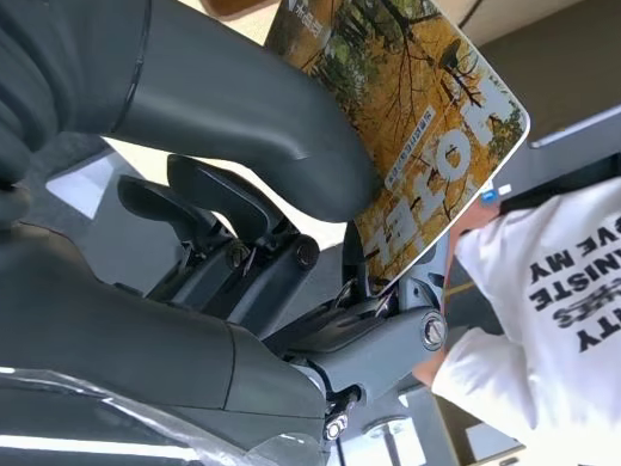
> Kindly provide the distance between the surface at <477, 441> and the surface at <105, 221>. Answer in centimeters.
184.0
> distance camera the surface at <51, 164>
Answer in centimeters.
150.2
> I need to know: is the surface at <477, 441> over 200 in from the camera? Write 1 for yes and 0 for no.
0
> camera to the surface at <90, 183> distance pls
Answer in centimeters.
151.4
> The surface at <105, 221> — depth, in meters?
1.393
